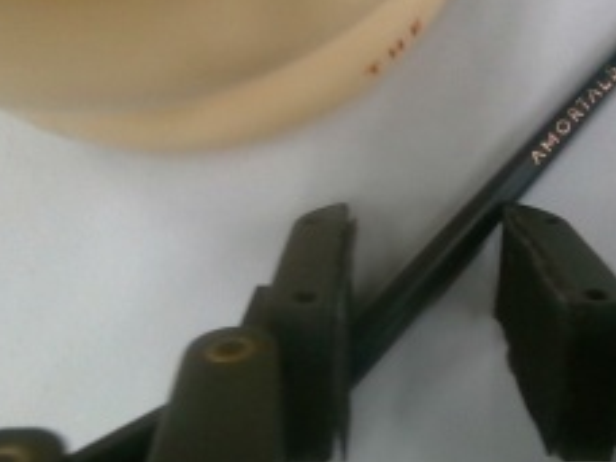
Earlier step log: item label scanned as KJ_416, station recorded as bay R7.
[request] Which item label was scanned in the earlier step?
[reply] The item label scanned was KJ_416.
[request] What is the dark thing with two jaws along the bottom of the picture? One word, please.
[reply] Gripper
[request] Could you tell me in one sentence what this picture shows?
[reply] A dark gripper is positioned around a thin black stick with light lettering on a pale surface, with part of a cream rounded object at the top left.
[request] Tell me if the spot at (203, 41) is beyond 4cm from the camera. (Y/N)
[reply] Y
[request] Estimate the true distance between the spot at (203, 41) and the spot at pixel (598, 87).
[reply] 7.9cm
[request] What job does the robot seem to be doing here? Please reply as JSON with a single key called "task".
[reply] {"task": "picking up a thin dark stick from a pale surface"}
